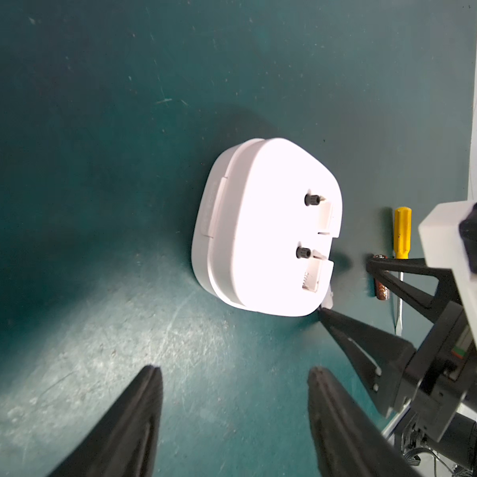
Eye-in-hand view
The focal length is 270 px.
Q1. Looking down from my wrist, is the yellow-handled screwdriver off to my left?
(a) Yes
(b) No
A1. b

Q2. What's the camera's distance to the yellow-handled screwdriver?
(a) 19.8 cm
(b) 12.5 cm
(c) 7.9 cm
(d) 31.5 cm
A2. d

